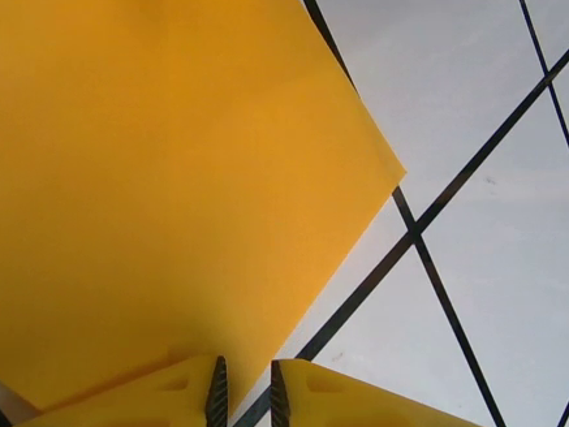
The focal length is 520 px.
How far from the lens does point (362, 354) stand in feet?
0.41

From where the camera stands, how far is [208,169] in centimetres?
10.0

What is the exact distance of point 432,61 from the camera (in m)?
0.15

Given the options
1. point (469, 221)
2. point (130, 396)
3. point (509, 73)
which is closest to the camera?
point (130, 396)

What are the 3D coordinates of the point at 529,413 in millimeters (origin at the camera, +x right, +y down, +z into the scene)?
(79, 65, 176)

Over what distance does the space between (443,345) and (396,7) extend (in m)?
0.09

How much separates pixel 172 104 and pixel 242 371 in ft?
0.18

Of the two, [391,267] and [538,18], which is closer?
[391,267]

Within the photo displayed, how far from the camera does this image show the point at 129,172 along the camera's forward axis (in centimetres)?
8.9

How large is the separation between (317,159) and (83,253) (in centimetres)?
5.7

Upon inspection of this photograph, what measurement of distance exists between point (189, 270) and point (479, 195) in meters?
0.10

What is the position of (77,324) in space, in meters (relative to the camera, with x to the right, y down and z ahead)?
(-0.034, 0.018, 0.082)

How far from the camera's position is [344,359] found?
122 mm

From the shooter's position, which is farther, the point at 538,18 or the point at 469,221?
the point at 538,18

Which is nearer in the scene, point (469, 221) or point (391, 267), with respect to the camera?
point (391, 267)

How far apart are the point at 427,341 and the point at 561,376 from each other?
0.08 meters

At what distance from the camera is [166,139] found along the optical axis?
0.09 meters

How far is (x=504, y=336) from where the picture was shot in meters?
0.17

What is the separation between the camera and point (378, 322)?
130 millimetres

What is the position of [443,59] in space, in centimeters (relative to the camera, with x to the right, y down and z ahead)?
(4.6, -4.5, 15.3)

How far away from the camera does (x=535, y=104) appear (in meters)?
0.19

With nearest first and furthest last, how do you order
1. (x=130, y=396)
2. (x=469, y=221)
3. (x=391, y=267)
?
(x=130, y=396)
(x=391, y=267)
(x=469, y=221)

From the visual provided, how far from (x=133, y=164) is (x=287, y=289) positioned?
0.04 meters
